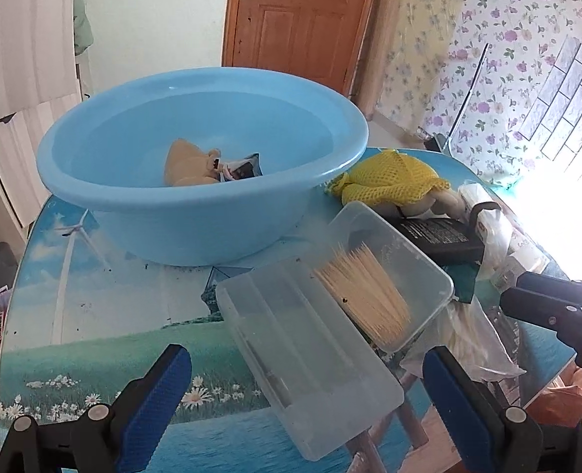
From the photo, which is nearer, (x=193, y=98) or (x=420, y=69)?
(x=193, y=98)

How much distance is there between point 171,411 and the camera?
0.084 metres

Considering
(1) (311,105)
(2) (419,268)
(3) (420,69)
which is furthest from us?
(3) (420,69)

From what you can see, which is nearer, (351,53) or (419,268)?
(419,268)

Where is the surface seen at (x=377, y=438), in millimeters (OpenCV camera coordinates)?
(47, 111, 138)

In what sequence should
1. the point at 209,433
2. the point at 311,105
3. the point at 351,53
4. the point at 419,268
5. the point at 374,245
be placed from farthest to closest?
the point at 351,53 → the point at 311,105 → the point at 374,245 → the point at 419,268 → the point at 209,433

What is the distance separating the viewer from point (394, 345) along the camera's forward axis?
0.161 m

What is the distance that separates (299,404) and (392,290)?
0.099 meters

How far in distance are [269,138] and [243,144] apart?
0.098 feet

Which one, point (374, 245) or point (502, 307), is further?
point (374, 245)

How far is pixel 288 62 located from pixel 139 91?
1.543 metres

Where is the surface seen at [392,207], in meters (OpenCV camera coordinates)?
(0.084, -0.025, 0.244)

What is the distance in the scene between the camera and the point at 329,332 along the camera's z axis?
155 mm

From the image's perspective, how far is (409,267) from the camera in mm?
175

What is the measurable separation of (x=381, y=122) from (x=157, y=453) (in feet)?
6.530

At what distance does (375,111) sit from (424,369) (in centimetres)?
198.8

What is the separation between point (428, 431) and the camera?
0.141 meters

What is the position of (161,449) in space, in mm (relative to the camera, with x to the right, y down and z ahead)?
(-70, 108, 121)

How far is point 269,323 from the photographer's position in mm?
156

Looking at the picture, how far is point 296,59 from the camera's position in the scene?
1.551 m

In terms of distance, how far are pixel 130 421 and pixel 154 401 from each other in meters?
0.013

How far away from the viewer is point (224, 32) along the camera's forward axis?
49.81 inches

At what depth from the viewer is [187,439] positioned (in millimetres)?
128
